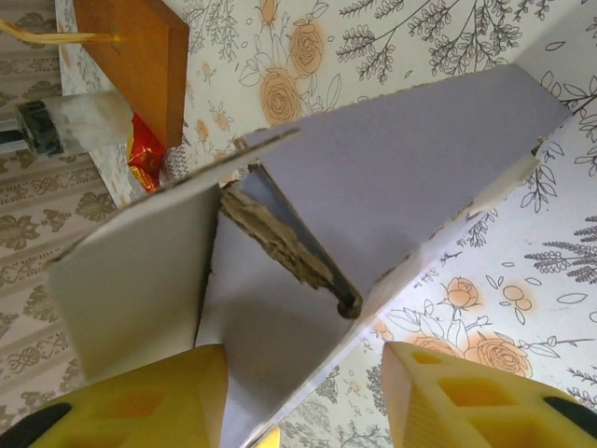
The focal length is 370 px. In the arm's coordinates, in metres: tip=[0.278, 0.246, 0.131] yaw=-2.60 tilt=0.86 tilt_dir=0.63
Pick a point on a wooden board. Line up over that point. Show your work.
Wooden board: pixel (131, 65)
Where the gripper would land: (305, 362)
Offset right in the picture: about -0.346 m
Offset up in the picture: about 0.045 m
Picture right, in the arm's axes = (cos(yaw), sin(yaw)) = (cos(-2.60), sin(-2.60)) = (-0.857, -0.516)
Picture up, in the arm's axes = (-sin(yaw), cos(yaw)) = (0.516, -0.857)
Move = offset right * picture right + offset up * picture up = -0.346 * (-0.857, -0.516) + 0.045 * (0.516, -0.857) = (0.320, 0.140) m
New position = tip + move = (0.278, 0.246) + (0.320, 0.140) = (0.598, 0.386) m
Distance to move = sqrt(0.320^2 + 0.140^2) = 0.349 m
Lined up already (within 0.02 m)? 0.349 >= 0.02, so no
